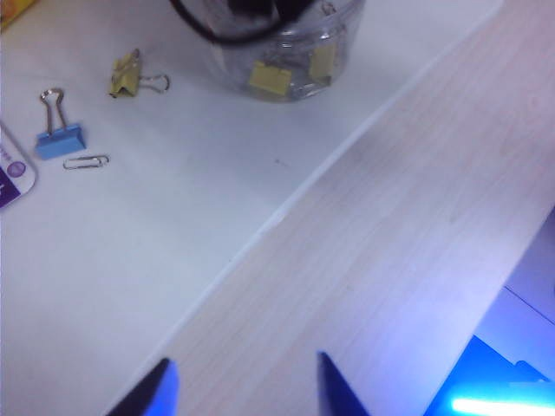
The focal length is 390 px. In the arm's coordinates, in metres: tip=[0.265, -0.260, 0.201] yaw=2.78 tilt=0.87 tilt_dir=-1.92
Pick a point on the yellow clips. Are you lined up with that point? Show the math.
Yellow clips: at (270, 80)
Spot straight below the gripper: (270, 362)
Gap right in the picture: about -0.005 m
Gap up in the picture: about 0.178 m
Picture right, in the arm's axes = (cos(yaw), sin(yaw)) = (cos(2.78), sin(2.78)) = (-0.935, 0.354)
Picture up, in the arm's axes = (-sin(yaw), cos(yaw)) = (-0.354, -0.935)
Move = gap right * picture right + gap up * picture up = -0.005 * (-0.935, 0.354) + 0.178 * (-0.354, -0.935) = (-0.058, -0.168) m
New position = tip + move = (0.265, -0.260) + (-0.058, -0.168) = (0.207, -0.428) m
Distance to move = sqrt((-0.058)^2 + (-0.168)^2) = 0.178 m
Lined up (within 0.02 m)? 0.178 >= 0.02, so no
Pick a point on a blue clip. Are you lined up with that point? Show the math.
Blue clip: at (60, 140)
Spot straight below the gripper: (270, 362)
Gap right in the picture: about -0.132 m
Gap up in the picture: about 0.125 m
Picture right, in the arm's axes = (cos(yaw), sin(yaw)) = (cos(2.78), sin(2.78)) = (-0.935, 0.354)
Picture up, in the arm's axes = (-sin(yaw), cos(yaw)) = (-0.354, -0.935)
Move = gap right * picture right + gap up * picture up = -0.132 * (-0.935, 0.354) + 0.125 * (-0.354, -0.935) = (0.079, -0.164) m
New position = tip + move = (0.265, -0.260) + (0.079, -0.164) = (0.344, -0.424) m
Distance to move = sqrt(0.079^2 + (-0.164)^2) = 0.182 m
Lined up (within 0.02 m)? 0.182 >= 0.02, so no
